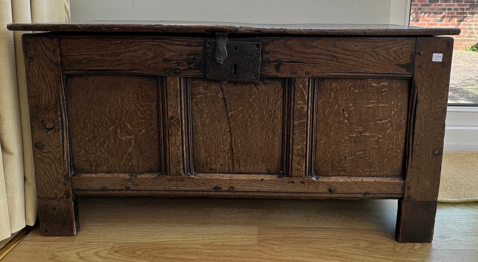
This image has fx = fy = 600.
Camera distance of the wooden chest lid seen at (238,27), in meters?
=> Depth: 1.584 meters.
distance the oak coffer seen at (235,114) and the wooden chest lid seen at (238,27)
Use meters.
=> Around 0.244 meters.
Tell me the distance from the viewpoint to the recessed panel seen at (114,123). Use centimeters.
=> I'd estimate 168.6 centimeters.
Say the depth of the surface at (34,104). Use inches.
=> I'd estimate 65.1 inches.
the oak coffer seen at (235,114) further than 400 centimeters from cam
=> no
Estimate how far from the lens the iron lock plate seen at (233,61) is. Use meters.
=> Somewhere near 1.621 meters.
